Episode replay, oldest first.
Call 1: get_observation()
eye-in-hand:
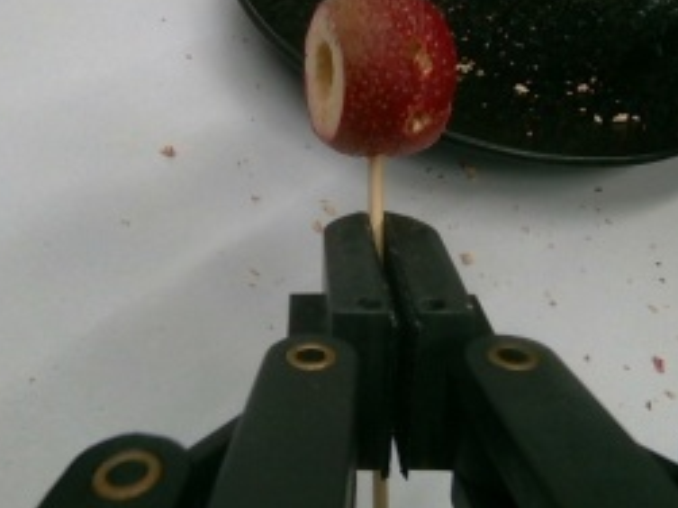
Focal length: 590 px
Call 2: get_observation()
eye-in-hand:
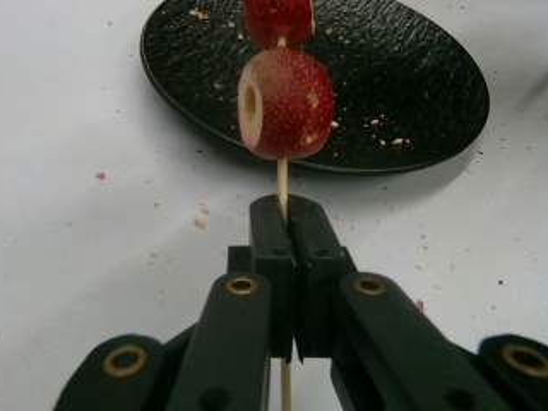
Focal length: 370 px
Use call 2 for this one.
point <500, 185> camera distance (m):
0.213
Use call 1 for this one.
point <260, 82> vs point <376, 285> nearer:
point <376, 285>
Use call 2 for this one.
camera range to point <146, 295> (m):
0.141
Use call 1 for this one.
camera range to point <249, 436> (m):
0.058
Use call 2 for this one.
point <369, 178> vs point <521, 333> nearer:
point <521, 333>
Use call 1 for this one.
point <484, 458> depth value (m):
0.066
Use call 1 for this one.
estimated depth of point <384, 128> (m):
0.083
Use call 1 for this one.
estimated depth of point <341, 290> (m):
0.080
